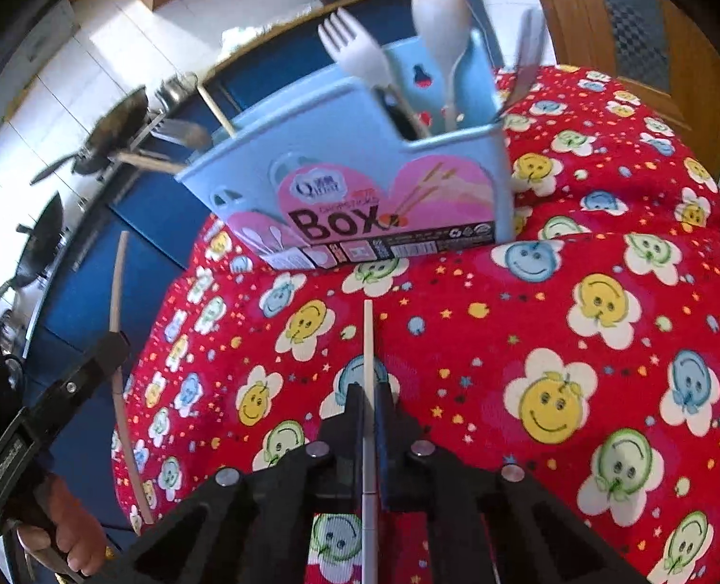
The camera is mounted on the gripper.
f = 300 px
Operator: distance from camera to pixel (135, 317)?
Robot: ~62.1 centimetres
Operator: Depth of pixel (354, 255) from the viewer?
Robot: ~18.0 centimetres
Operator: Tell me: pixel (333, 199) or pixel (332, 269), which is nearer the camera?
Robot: pixel (333, 199)
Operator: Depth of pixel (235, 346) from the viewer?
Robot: ~19.4 centimetres
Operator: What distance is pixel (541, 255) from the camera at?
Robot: ~12.4 centimetres
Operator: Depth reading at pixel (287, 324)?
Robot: ~17.9 centimetres
